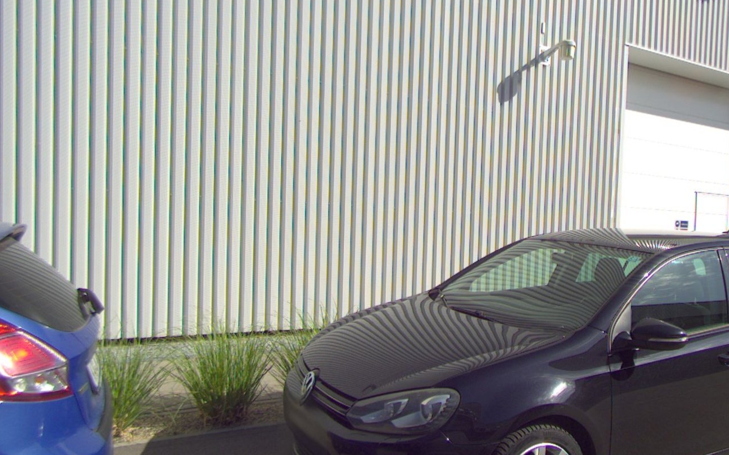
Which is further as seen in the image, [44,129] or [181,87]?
[181,87]

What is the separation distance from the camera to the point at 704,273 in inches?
124

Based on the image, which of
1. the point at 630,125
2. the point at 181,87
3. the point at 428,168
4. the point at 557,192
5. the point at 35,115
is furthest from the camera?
the point at 630,125

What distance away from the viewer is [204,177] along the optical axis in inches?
246

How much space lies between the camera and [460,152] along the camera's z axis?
764 cm

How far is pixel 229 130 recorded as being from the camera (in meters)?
6.40

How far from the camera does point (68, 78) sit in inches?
226

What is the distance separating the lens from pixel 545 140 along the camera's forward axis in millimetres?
8221

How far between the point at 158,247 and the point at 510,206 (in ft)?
15.5

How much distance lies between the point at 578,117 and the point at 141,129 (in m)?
6.18

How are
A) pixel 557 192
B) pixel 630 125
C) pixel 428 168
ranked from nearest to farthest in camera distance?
pixel 428 168, pixel 557 192, pixel 630 125

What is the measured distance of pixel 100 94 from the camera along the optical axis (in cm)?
593

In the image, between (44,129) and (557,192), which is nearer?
(44,129)

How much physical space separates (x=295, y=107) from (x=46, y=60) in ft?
8.01

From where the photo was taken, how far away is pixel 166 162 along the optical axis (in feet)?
20.3

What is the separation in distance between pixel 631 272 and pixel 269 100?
4.81 meters

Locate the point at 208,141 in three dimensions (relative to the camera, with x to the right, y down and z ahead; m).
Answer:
(-1.69, -0.90, 6.34)

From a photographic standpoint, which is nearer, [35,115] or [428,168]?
[35,115]

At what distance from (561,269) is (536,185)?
160 inches

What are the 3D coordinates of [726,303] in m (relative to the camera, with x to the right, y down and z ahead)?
(2.15, 0.43, 3.11)

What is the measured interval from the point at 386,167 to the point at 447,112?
1.21 meters

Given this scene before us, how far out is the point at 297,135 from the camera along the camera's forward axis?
6683 mm

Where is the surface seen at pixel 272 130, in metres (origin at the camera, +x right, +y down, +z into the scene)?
(-1.04, -1.06, 6.57)
